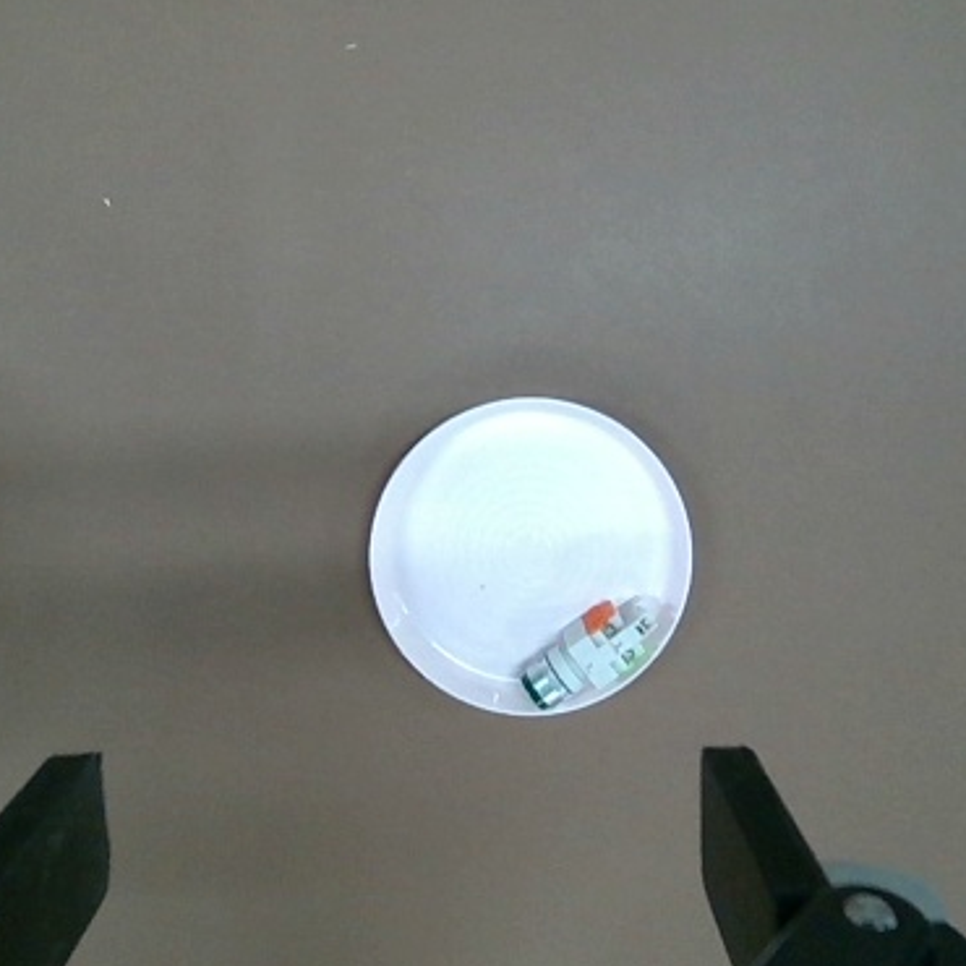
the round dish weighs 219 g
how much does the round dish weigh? the round dish weighs 219 g.
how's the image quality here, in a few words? a bit soft, with overexposed bright areas
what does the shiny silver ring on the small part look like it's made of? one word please metal
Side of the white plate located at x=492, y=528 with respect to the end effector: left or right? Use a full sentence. In the photo, the white plate located at x=492, y=528 is found to the right of the gripper.
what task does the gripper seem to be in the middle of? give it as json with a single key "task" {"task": "picking up or placing a small part on a dish"}
